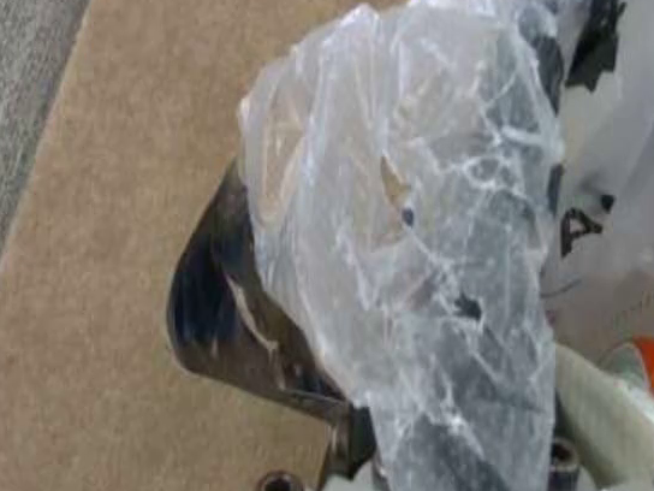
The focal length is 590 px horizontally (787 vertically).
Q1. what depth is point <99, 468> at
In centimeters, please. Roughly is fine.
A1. 45

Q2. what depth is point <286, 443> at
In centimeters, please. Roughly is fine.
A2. 47

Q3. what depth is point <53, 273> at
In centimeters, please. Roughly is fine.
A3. 51

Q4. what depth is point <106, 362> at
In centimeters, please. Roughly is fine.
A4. 48

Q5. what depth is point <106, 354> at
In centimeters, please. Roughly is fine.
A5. 49

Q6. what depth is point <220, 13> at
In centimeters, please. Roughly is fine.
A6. 65

